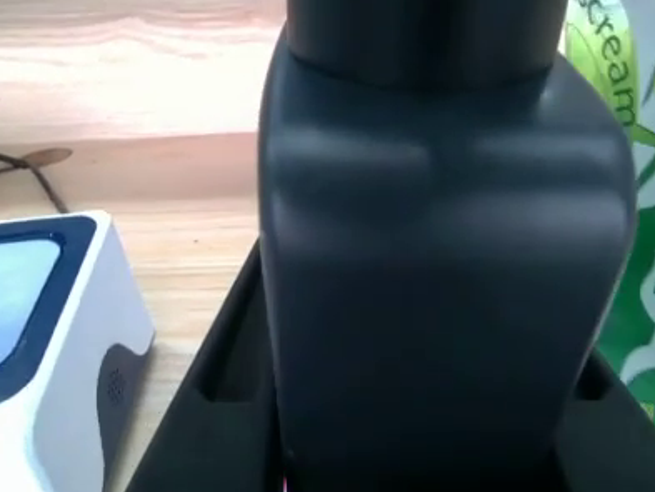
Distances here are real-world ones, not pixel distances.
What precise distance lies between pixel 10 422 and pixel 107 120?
41.6 centimetres

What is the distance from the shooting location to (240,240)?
1.107 feet

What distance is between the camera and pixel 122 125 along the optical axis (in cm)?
51.5

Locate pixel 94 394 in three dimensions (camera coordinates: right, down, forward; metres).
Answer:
(-0.078, 0.050, 0.186)

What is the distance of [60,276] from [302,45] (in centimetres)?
16.9

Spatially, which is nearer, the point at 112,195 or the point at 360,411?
the point at 360,411

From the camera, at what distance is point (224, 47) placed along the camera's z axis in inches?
18.55

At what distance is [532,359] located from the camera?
6.0 cm

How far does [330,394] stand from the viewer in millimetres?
64

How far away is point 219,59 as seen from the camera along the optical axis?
47.7cm

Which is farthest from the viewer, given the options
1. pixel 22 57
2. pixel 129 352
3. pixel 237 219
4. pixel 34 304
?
pixel 22 57

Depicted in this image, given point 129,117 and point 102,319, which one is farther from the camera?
point 129,117

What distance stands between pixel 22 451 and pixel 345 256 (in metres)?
0.139

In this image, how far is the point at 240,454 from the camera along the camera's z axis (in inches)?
2.88

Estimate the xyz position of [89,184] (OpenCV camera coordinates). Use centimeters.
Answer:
(-18.6, -4.8, 43.9)

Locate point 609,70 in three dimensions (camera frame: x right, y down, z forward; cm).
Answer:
(6.4, -4.0, 12.3)

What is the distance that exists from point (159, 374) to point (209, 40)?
1.062ft

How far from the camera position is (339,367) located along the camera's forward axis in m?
0.061

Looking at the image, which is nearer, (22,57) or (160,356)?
(160,356)

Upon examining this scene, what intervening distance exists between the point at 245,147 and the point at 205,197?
0.313 feet

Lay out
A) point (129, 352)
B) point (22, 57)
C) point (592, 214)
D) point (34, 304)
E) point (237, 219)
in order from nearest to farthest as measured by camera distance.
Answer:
point (592, 214)
point (34, 304)
point (129, 352)
point (237, 219)
point (22, 57)

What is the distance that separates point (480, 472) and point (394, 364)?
25 mm

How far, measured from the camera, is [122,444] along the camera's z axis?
21.1cm
